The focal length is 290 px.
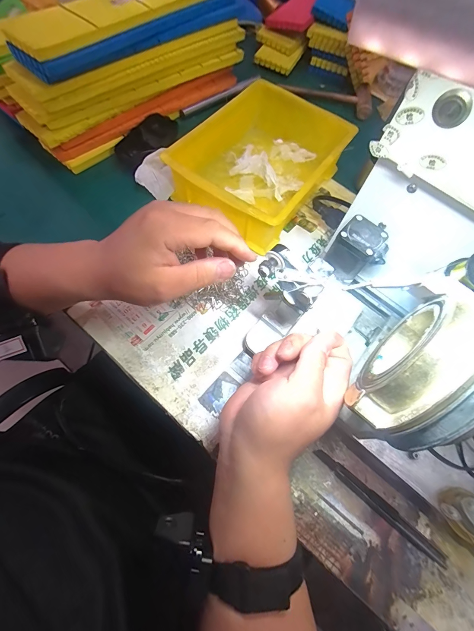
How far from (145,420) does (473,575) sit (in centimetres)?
41.6

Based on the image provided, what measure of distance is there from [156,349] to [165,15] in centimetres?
45.4

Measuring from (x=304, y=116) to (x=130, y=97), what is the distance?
0.857 feet

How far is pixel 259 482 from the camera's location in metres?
0.206

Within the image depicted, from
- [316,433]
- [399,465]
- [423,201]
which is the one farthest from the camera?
[399,465]

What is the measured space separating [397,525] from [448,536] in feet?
0.179

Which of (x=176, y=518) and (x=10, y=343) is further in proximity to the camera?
(x=10, y=343)

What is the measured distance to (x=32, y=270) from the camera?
0.251 metres

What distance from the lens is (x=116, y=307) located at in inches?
14.08

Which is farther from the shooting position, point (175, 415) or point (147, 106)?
point (147, 106)

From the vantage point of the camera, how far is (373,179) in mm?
284

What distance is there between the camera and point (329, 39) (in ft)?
1.839

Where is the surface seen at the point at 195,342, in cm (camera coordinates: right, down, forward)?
(-5.0, 3.2, 35.1)

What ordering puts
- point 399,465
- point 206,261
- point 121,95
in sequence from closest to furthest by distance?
1. point 206,261
2. point 399,465
3. point 121,95

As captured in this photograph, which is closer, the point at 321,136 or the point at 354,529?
the point at 354,529

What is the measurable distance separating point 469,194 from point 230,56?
491mm

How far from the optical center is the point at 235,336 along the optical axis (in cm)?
35.8

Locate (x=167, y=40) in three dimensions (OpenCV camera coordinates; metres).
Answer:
(-0.099, -0.394, 0.419)

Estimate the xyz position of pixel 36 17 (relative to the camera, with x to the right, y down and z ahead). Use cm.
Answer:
(-24.7, -36.7, 36.2)

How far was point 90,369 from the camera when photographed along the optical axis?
495mm

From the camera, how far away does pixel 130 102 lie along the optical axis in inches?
17.25

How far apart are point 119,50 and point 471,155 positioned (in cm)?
43.3

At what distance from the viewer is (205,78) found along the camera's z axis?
0.502 metres
